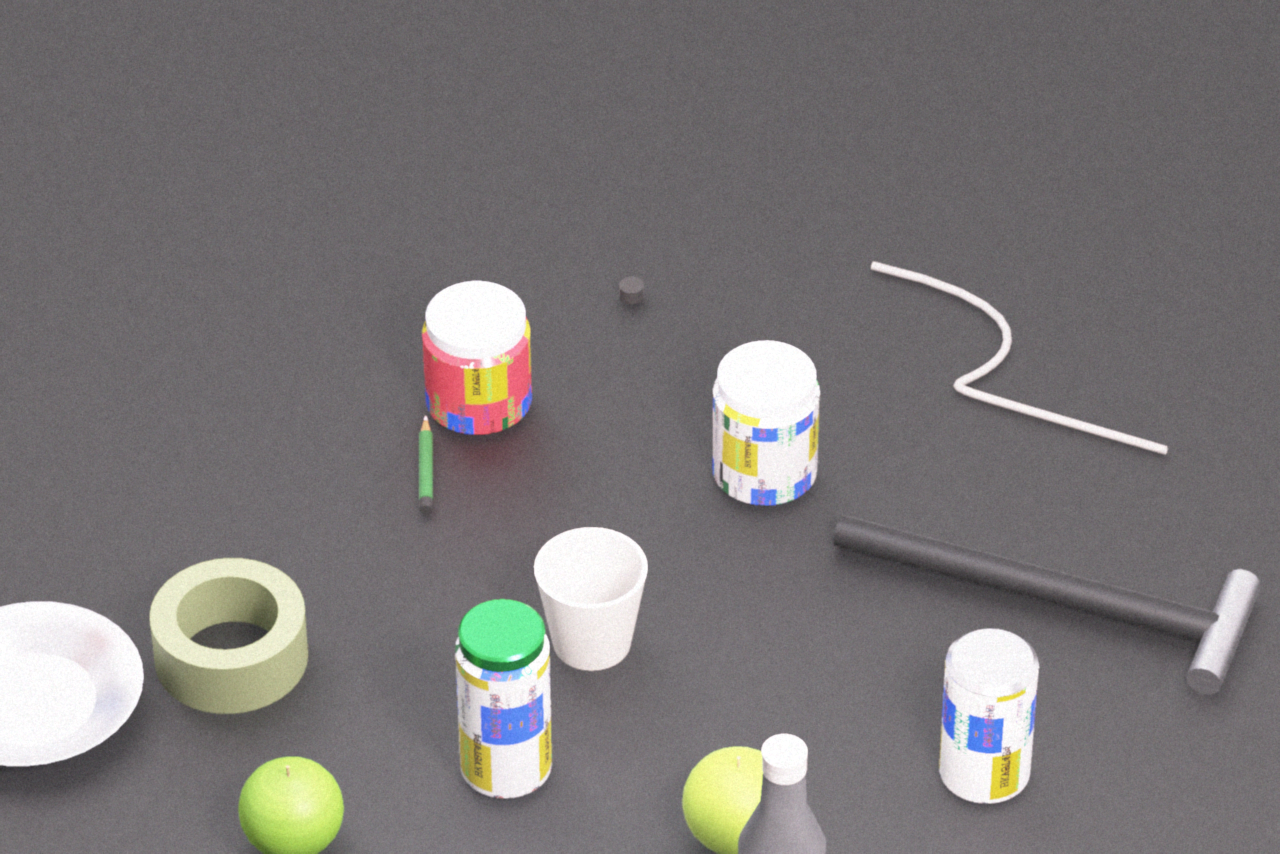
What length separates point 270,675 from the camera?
11.400ft

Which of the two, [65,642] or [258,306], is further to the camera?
[258,306]

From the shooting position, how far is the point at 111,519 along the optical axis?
3636 mm

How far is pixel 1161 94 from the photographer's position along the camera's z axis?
157.75 inches

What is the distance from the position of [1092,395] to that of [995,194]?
253mm

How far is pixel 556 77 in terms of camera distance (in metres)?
4.03

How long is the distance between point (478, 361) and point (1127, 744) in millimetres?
591

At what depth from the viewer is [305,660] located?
138.45 inches

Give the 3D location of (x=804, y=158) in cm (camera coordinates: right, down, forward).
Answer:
(13.8, -22.5, 394.7)

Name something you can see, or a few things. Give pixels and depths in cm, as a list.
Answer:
- cap (631, 290): 380.9 cm
- jar (765, 423): 358.1 cm

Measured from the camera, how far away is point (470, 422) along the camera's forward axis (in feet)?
12.10

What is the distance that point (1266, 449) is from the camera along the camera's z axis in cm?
368.9

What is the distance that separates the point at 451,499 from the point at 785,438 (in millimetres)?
268

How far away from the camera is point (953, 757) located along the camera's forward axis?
339.8cm

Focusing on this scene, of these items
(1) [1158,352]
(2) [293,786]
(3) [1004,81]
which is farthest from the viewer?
(3) [1004,81]

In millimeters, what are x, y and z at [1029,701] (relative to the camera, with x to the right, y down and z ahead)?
(278, 196, 3360)

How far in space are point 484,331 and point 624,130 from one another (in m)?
0.39
